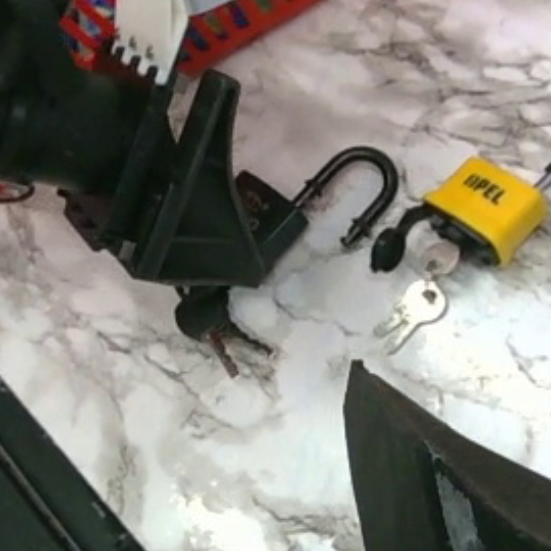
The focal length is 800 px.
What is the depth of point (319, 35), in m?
0.49
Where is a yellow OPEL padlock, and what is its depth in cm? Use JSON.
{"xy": [486, 209], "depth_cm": 36.9}
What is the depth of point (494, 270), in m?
0.39
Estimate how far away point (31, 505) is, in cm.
47.8
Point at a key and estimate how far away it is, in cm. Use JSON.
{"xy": [423, 303], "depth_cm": 39.7}
